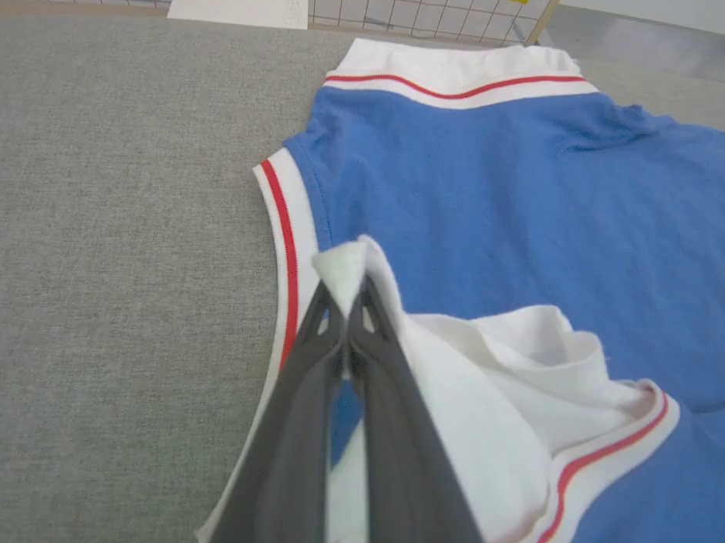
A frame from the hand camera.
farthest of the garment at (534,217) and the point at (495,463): The garment at (534,217).
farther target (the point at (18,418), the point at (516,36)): The point at (516,36).
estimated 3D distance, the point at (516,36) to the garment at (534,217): 0.77 metres.
